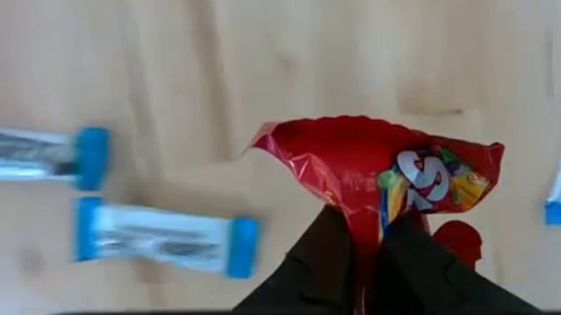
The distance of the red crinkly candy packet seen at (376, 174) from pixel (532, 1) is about 17.2 centimeters.
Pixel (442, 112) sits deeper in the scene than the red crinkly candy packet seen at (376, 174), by 12.7 centimeters.
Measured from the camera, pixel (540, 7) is 19.9 centimeters away.
